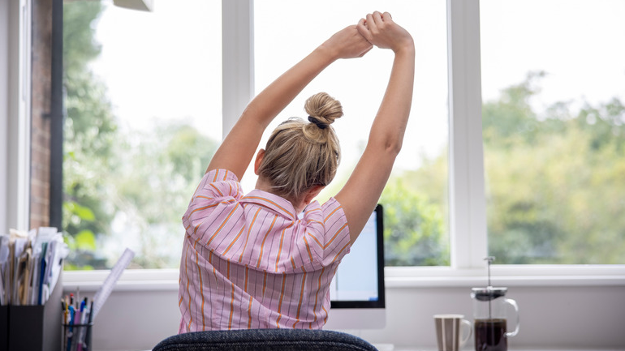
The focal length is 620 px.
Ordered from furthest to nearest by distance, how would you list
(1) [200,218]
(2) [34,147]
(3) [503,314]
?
1. (2) [34,147]
2. (3) [503,314]
3. (1) [200,218]

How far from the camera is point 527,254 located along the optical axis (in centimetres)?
238

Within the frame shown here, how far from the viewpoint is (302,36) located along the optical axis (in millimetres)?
2503

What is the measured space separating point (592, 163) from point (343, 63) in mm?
1039

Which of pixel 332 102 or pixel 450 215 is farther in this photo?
pixel 450 215

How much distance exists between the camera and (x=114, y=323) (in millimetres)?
2253

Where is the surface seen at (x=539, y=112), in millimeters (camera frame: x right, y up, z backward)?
(887, 247, -2431)

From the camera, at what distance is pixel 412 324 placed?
222cm

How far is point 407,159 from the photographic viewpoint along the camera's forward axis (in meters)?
2.42

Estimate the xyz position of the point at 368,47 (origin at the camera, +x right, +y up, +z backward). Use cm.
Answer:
(11, 26, -128)

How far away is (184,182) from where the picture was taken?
248cm

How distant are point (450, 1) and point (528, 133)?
0.60m

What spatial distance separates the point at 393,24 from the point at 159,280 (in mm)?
1565

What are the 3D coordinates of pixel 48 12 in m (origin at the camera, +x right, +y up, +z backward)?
(-1.09, 0.67, -2.55)

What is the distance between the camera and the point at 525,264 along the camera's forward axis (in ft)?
7.80

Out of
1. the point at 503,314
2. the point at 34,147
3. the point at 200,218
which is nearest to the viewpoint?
the point at 200,218

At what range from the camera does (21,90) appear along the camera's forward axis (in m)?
2.46

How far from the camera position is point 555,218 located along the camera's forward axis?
7.83 ft

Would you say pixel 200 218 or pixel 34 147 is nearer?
pixel 200 218

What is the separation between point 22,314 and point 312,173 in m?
1.29

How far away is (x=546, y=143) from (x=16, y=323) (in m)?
1.97

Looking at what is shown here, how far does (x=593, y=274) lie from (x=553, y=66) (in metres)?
0.82
